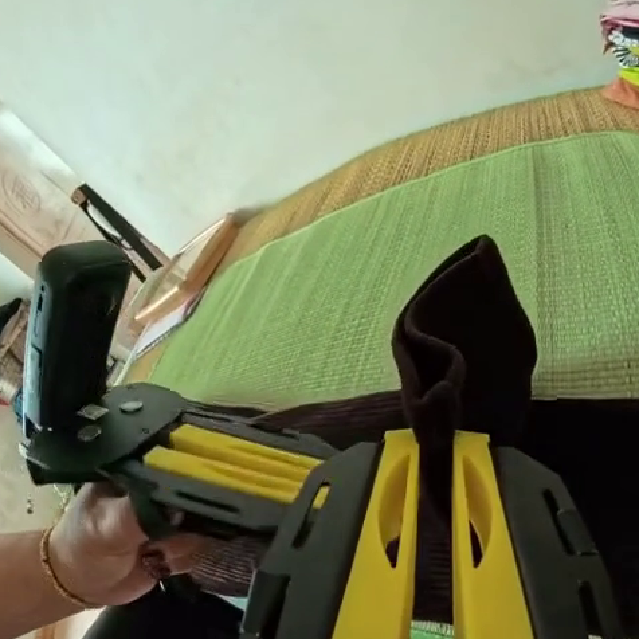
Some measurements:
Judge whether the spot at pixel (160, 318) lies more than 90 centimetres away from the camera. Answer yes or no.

yes

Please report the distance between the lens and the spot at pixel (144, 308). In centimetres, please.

157.7 centimetres

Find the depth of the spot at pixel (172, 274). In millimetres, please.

1609 millimetres

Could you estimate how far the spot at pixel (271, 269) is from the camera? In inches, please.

41.8 inches

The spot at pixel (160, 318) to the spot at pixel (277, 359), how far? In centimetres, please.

97.2 centimetres

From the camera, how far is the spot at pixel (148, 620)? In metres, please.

0.527 metres

